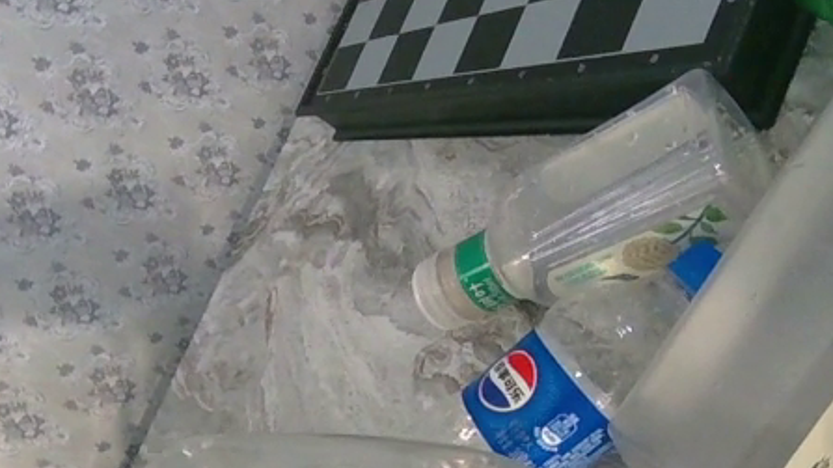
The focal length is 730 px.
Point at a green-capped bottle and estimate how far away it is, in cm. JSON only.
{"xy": [586, 226], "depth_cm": 29.4}
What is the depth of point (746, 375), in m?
0.222
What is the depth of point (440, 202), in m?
0.463
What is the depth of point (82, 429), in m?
0.681
